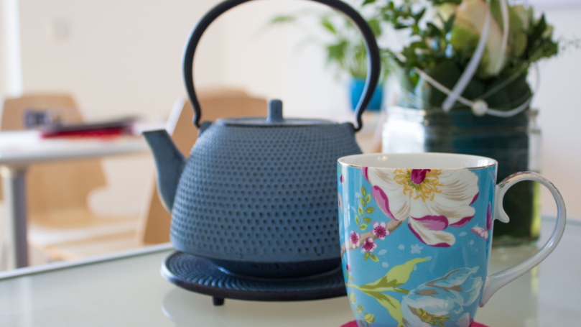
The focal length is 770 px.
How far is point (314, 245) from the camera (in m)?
0.552
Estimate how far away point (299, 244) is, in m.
0.549
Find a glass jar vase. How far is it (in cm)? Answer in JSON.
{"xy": [480, 142], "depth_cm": 63.6}
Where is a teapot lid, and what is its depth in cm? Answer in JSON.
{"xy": [272, 118], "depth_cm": 59.2}
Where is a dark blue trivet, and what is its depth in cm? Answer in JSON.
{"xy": [246, 285], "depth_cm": 55.9}
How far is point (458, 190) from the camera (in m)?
0.495
